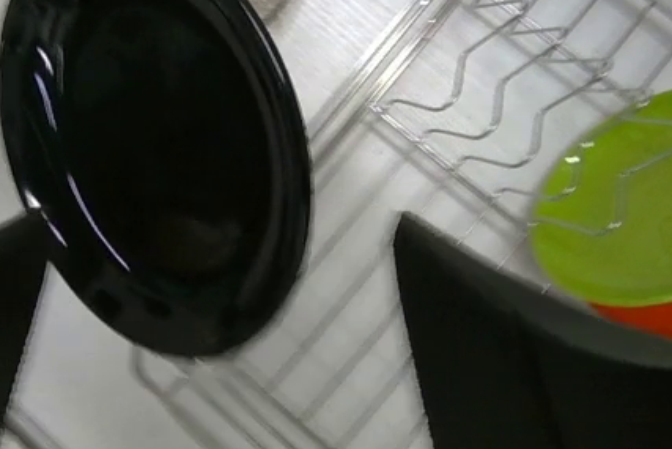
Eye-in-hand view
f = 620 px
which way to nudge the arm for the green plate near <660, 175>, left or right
Right.
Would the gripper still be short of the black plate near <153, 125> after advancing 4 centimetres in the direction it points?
Yes.
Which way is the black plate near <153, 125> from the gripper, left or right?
Left.
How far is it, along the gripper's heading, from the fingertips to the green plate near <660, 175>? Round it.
Roughly 13 centimetres.
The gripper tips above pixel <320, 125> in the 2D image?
No.
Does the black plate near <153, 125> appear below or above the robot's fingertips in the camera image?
Above.
